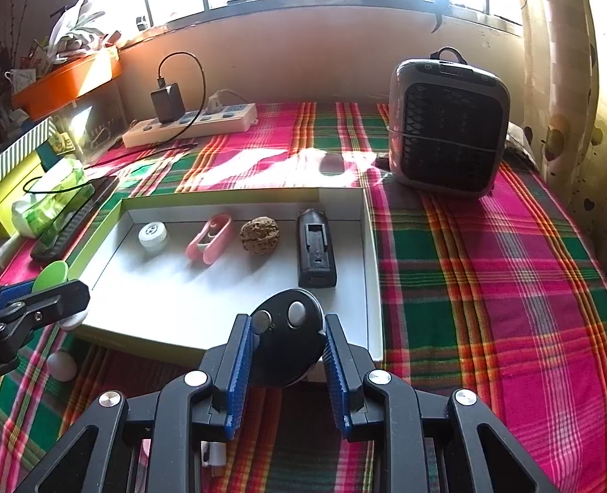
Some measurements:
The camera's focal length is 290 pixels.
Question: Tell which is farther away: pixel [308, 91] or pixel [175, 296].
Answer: Pixel [308, 91].

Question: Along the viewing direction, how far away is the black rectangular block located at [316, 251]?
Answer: ~20 cm.

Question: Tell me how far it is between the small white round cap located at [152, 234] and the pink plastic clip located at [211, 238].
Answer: ~6 cm.

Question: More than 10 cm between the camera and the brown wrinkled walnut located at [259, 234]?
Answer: Yes.

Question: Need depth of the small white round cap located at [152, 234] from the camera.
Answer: ~23 cm.

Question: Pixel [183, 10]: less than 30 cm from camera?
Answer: No.

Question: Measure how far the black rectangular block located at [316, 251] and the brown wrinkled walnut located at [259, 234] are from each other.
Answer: ~5 cm.

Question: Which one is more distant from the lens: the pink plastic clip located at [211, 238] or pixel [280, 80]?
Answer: Pixel [280, 80].

